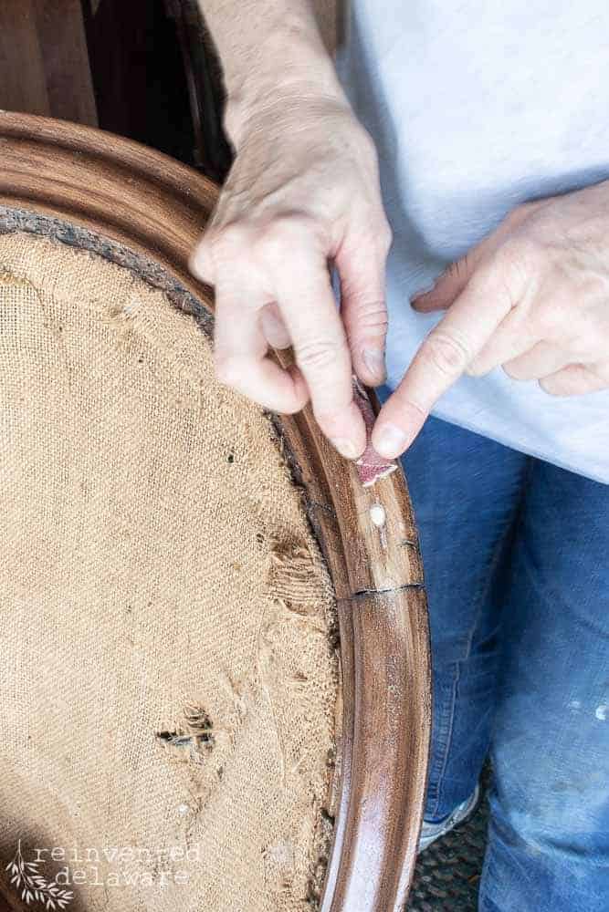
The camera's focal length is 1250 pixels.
I need to know which is nearer the camera, the surface at x=231, y=547 or the surface at x=597, y=502.
[A] the surface at x=231, y=547 [B] the surface at x=597, y=502

[A] the surface at x=231, y=547

how far the red sandpaper located at x=370, y=454 from the surface at x=597, y=502
[A] 10.2 in [B] 2.4 in [C] 1.2 in [D] 5.0 in

[A] 10.2 in

For this image, determine the depth of the red sandpaper located at x=370, y=454.
[A] 12.5 in [B] 20.0 in [C] 7.8 in

[B] 20.0 in

Estimate the distance from the camera to the surface at x=563, y=120.
[A] 42.7 in [B] 21.7 in

[B] 21.7 in

